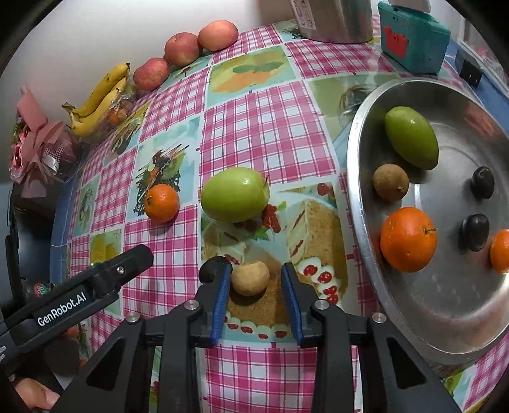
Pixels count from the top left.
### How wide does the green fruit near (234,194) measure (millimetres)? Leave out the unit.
49

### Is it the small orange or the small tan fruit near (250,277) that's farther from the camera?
small orange

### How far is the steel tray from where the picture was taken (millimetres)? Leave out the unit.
103

